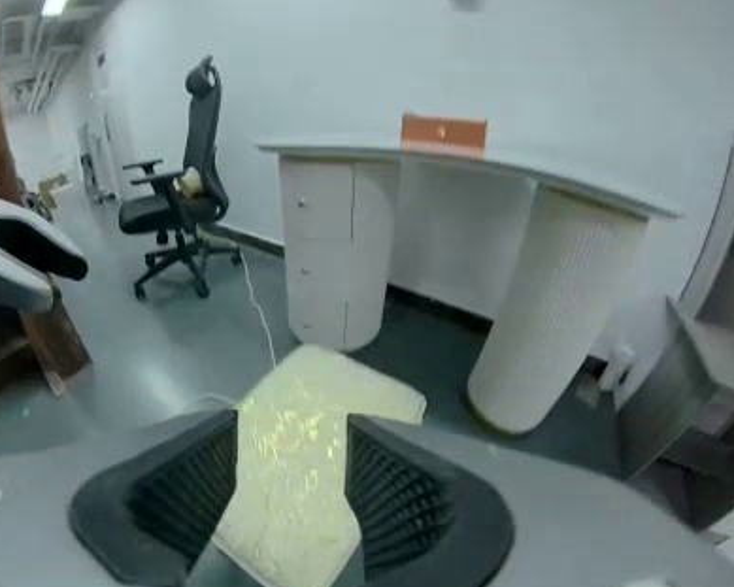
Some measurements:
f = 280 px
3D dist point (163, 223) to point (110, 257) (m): 1.1
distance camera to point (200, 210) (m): 1.2
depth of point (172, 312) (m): 1.2
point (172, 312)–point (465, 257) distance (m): 1.4
